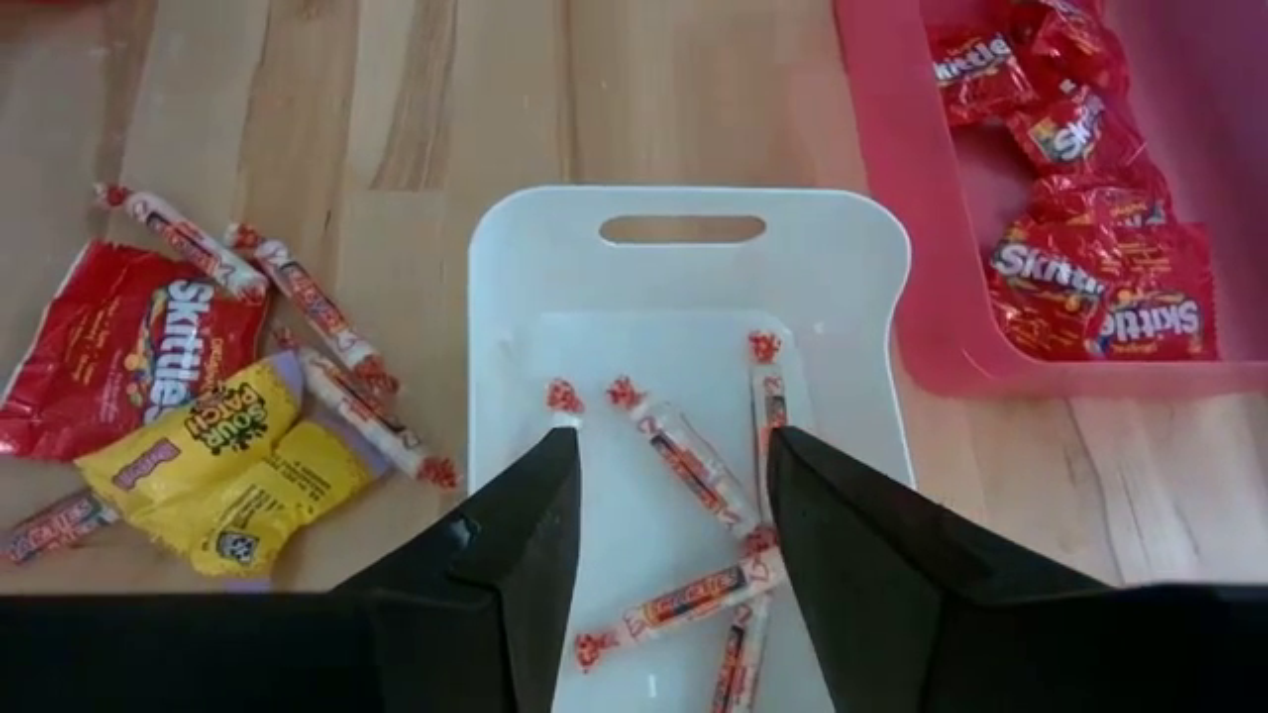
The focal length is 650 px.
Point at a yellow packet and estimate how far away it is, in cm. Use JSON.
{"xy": [212, 434], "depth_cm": 20.8}
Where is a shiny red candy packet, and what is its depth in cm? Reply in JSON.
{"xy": [147, 335], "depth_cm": 22.9}
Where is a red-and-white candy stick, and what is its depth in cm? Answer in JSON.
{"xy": [195, 246], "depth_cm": 23.9}
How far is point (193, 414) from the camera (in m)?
0.21
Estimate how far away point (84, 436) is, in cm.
21.9
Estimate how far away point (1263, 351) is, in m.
0.29
